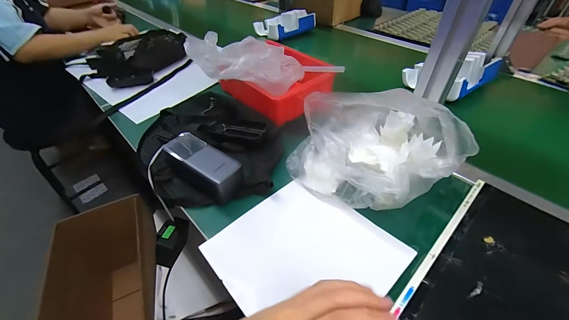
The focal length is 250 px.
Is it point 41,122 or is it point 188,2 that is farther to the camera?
point 188,2

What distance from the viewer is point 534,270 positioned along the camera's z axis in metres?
0.304

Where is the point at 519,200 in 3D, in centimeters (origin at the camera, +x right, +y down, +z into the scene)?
(33.9, 5.8, 36.8)

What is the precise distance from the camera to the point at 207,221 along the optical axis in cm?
36.3

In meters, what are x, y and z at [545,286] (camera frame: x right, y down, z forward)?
(0.298, 0.144, 0.290)

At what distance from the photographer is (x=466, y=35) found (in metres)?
0.318

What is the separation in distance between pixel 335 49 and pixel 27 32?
0.965 meters

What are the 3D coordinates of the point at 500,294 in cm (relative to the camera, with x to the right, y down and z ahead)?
(24.2, 15.1, 28.6)

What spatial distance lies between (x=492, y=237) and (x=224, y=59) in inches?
18.79

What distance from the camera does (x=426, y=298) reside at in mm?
285

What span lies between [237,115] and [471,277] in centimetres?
43.0

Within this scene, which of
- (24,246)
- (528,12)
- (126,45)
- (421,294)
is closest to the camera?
(421,294)

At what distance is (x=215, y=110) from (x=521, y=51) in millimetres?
1122

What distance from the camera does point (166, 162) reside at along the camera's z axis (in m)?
0.428

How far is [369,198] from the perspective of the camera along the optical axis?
34.8 centimetres

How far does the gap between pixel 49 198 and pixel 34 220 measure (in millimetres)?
115

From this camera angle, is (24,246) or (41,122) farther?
(24,246)

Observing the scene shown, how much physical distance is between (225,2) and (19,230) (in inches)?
78.91

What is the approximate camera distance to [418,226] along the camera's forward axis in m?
0.351

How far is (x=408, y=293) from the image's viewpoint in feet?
0.951

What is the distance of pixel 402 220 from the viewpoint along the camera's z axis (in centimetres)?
35.9

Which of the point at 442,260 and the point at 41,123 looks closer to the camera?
the point at 442,260

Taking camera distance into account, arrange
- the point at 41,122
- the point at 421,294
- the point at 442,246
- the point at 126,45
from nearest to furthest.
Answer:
the point at 421,294
the point at 442,246
the point at 126,45
the point at 41,122
